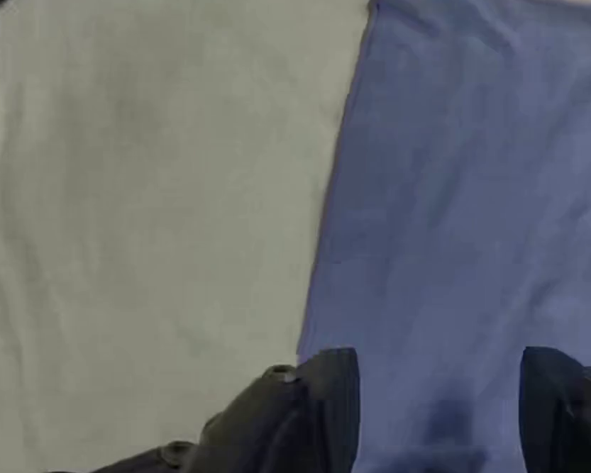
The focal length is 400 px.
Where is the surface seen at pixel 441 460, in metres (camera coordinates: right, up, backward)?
(0.050, -0.090, -0.138)

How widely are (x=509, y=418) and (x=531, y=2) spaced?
1.225 feet

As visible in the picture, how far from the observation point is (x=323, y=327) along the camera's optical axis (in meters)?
0.179

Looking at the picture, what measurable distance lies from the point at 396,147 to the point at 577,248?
4.62 inches

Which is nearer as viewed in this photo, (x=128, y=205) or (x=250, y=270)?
(x=250, y=270)

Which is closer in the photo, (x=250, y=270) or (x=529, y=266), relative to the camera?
(x=529, y=266)

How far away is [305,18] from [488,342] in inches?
12.17

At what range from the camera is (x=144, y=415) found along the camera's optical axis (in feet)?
0.565

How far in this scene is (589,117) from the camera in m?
0.215

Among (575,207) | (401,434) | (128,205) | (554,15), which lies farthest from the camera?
(554,15)

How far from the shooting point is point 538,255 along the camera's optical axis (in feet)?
0.564

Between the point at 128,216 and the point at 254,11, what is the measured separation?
23.7 centimetres

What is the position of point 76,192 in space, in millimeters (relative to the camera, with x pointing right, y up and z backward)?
(-150, 23, -256)

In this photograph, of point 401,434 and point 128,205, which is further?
point 128,205

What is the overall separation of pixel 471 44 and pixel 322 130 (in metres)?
0.150

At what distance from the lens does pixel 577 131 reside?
0.211 metres

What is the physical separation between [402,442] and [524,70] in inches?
10.51

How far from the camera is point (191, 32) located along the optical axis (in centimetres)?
34.7

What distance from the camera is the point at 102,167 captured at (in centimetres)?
26.4

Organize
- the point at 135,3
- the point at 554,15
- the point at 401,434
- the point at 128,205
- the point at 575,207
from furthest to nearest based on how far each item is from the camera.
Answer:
1. the point at 135,3
2. the point at 554,15
3. the point at 128,205
4. the point at 575,207
5. the point at 401,434

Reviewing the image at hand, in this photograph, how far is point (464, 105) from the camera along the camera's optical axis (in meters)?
0.238

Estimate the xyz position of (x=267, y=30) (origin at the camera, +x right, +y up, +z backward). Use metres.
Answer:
(-0.034, 0.176, -0.327)

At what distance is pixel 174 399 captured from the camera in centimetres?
17.5
